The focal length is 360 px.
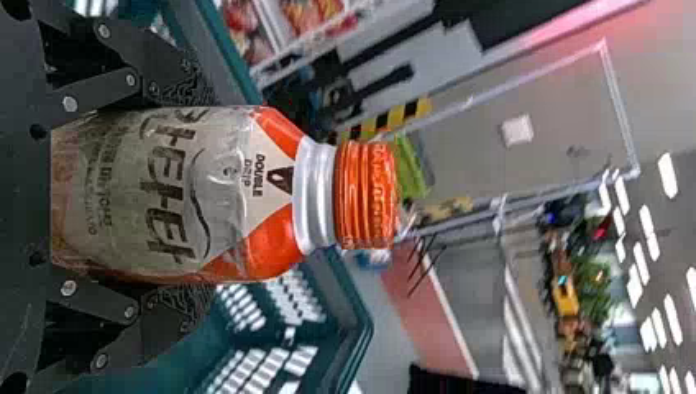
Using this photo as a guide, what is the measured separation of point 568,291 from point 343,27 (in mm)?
4100

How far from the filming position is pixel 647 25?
1.500m

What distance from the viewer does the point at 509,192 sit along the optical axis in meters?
2.000

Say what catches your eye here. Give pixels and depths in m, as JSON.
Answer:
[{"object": "orange-capped bottle", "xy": [228, 194], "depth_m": 0.114}]

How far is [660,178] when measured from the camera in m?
3.575

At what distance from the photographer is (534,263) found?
3.999 metres

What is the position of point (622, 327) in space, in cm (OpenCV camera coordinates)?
(296.2, 142.3, 379.2)

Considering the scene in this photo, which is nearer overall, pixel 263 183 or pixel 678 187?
pixel 263 183

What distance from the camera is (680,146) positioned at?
1.614 m

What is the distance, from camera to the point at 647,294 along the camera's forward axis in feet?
11.970

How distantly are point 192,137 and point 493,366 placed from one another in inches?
177.60

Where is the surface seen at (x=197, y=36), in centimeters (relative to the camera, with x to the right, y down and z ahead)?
(-14.6, -15.4, 34.3)

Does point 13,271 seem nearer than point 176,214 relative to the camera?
Yes

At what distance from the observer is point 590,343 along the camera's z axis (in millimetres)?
3979

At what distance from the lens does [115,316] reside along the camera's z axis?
11.4 cm

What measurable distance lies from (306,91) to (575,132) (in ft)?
4.421

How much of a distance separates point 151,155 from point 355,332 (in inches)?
13.46
